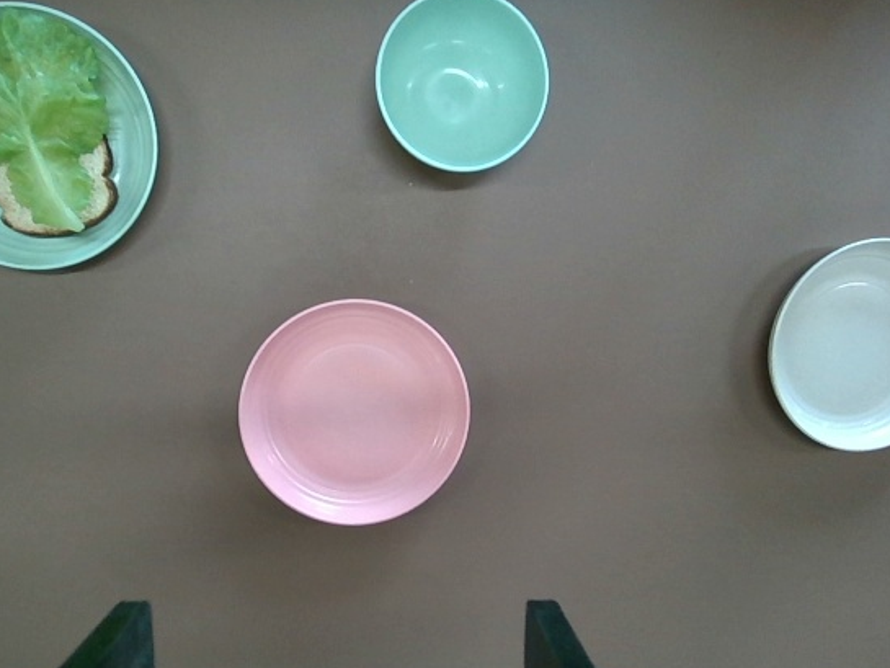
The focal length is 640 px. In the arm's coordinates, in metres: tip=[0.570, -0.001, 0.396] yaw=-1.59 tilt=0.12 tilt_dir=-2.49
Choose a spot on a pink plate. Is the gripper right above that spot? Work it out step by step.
Pink plate: pixel (355, 400)
Where the gripper would land: (335, 366)
Error right in the picture ~ 0.017 m
Error up in the picture ~ -0.032 m
Picture right, in the arm's axes = (cos(yaw), sin(yaw)) = (cos(-1.59), sin(-1.59)) = (-0.019, -1.000)
Picture up, in the arm's axes = (-sin(yaw), cos(yaw)) = (1.000, -0.019)
Move = error right * picture right + error up * picture up = 0.017 * (-0.019, -1.000) + (-0.032) * (1.000, -0.019) = (-0.032, -0.016) m
Goal = tip + move = (0.570, -0.001) + (-0.032, -0.016) = (0.538, -0.017) m
Distance to move = sqrt((-0.032)**2 + (-0.016)**2) = 0.036 m
Lined up (within 0.02 m)? 0.036 >= 0.02, so no
